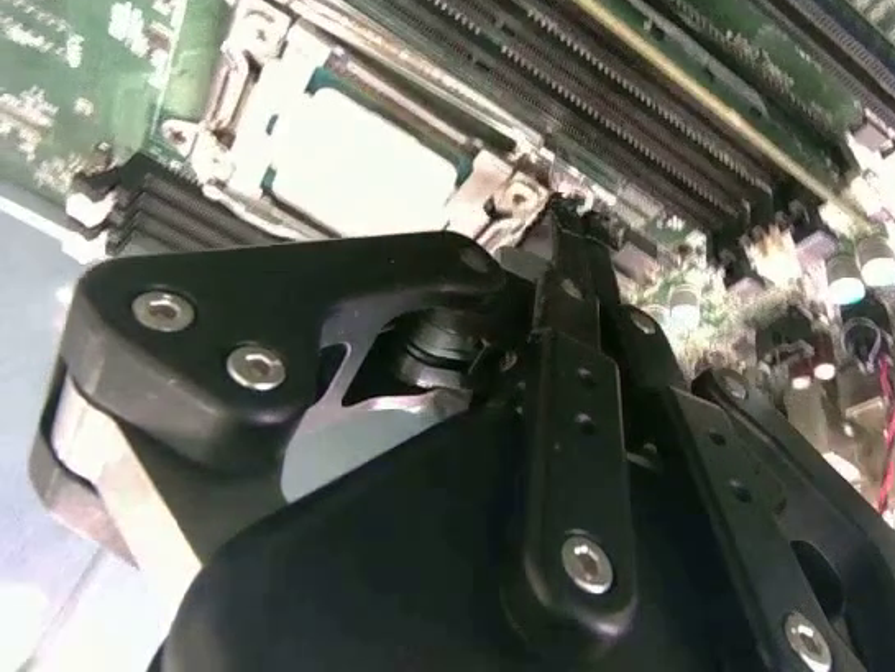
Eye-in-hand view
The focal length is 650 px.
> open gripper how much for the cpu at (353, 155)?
4.6 cm.
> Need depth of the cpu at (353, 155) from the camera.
16.0 cm.
